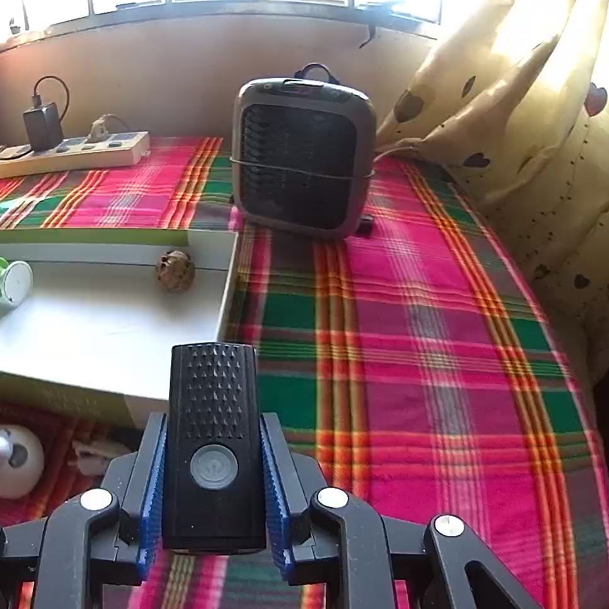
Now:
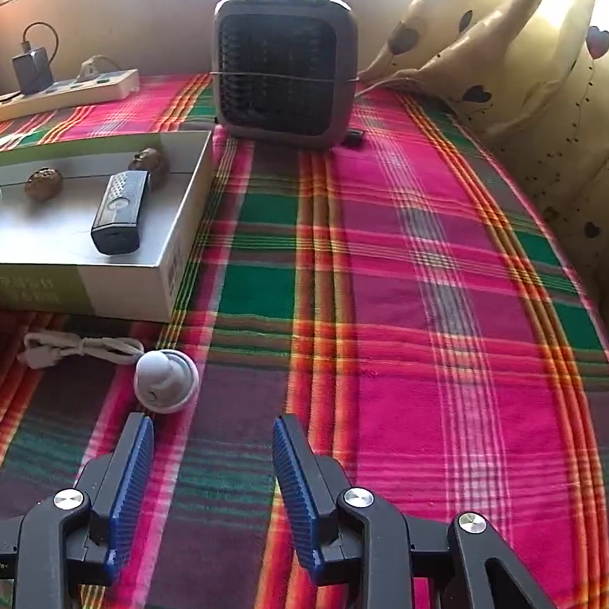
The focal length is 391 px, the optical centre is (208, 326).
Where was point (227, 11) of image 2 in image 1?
[251, 100]
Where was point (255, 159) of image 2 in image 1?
[273, 251]
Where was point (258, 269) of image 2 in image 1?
[284, 380]
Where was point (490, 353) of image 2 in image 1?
[482, 449]
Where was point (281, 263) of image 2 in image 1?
[304, 372]
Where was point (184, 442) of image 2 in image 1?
hidden
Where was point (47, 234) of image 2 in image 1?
[82, 328]
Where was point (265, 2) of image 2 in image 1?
[289, 92]
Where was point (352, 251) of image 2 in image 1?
[365, 357]
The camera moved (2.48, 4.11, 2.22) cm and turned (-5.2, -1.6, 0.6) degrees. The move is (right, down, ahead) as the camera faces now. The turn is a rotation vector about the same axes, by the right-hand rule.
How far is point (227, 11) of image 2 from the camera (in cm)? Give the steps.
Same point in image 1: (251, 100)
Lens distortion: too large to triangulate
Depth ≈ 22.9 cm
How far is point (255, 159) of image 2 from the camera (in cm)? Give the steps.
Same point in image 1: (273, 251)
Lens distortion: too large to triangulate
Depth ≈ 29.0 cm
